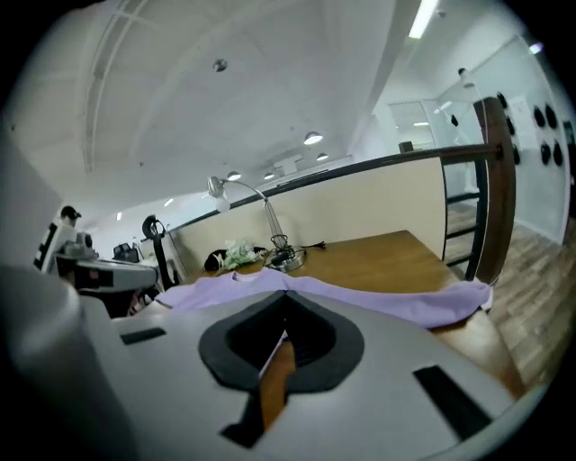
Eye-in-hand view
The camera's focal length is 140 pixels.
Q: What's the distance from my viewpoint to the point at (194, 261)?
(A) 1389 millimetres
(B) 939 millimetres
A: B
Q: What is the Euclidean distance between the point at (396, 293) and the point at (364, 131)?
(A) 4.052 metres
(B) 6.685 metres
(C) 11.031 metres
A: A
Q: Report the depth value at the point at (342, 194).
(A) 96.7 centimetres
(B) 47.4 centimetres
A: B
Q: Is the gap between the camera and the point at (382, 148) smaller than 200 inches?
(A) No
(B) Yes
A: B
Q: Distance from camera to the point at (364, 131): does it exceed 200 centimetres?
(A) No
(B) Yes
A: B
